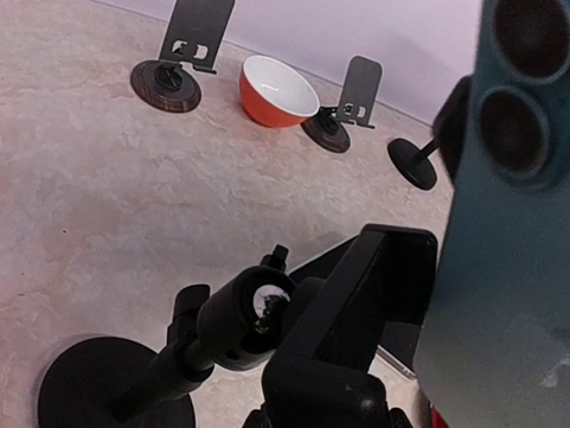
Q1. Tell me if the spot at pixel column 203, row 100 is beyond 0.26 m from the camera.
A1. Yes

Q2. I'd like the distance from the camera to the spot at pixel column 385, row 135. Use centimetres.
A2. About 75.5 cm.

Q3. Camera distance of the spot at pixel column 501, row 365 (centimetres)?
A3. About 8.6 cm from the camera.

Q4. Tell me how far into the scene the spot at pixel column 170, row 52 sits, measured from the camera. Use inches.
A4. Approximately 16.8 in.

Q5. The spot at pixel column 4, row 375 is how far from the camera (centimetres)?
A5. The depth is 22.4 cm.

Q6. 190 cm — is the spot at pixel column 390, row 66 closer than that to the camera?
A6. Yes

